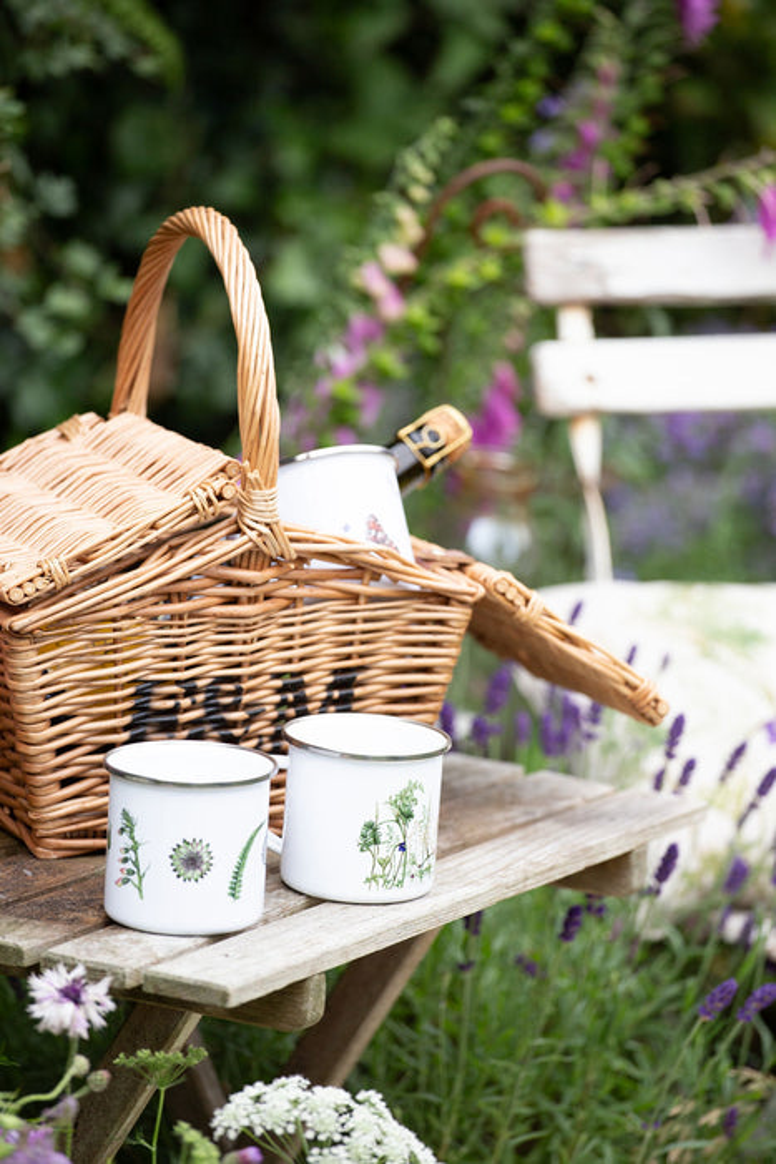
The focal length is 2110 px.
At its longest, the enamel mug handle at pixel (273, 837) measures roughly 2 in.
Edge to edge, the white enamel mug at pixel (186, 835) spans 3 in.
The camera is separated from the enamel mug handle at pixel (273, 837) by 45 in.
